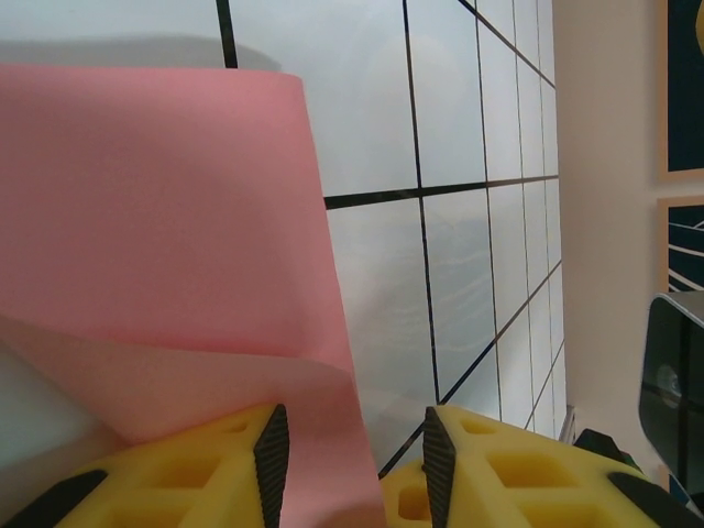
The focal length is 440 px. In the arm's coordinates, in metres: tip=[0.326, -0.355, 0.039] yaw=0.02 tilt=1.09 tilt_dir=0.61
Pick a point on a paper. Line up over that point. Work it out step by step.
Paper: pixel (167, 270)
Spot straight below the gripper: (269, 408)
Offset right in the image ≈ -0.028 m
Offset up in the image ≈ 0.033 m
Image right, in the arm's axes = (cos(yaw), sin(yaw)) = (cos(0.02), sin(0.02)) = (1.000, 0.020)
Image up, in the arm's axes = (-sin(yaw), cos(yaw)) = (-0.020, 1.000)
Move = offset right · image right + offset up · image up = -0.028 · (1.000, 0.020) + 0.033 · (-0.020, 1.000) = (-0.029, 0.032) m
Goal = tip + move = (0.326, -0.355) + (-0.029, 0.032) = (0.297, -0.323) m
Distance to move = √((-0.029)² + 0.032²) = 0.043 m
Lined up to begin with (within 0.02 m)? 0.043 ≥ 0.02, so no
